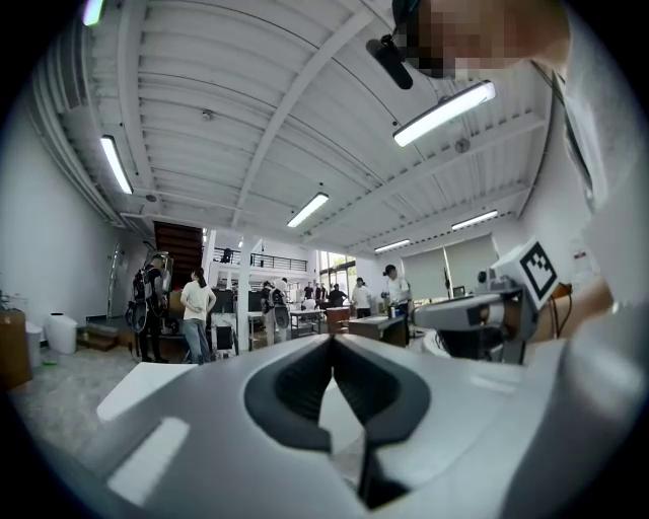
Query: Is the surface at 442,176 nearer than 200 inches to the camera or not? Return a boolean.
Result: True
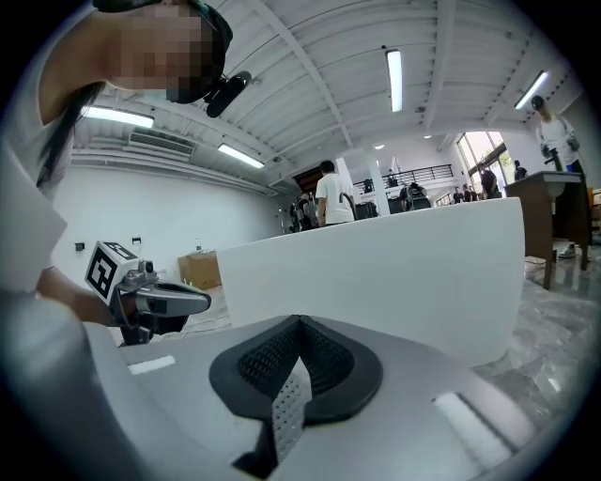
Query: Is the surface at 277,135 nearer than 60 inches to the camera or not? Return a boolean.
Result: False
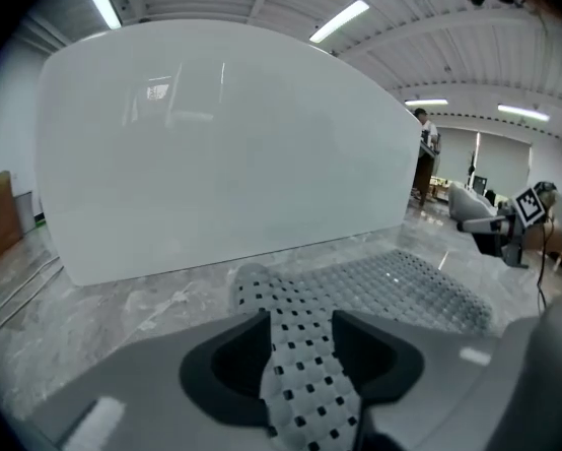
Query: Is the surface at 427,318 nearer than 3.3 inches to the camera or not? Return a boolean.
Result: False
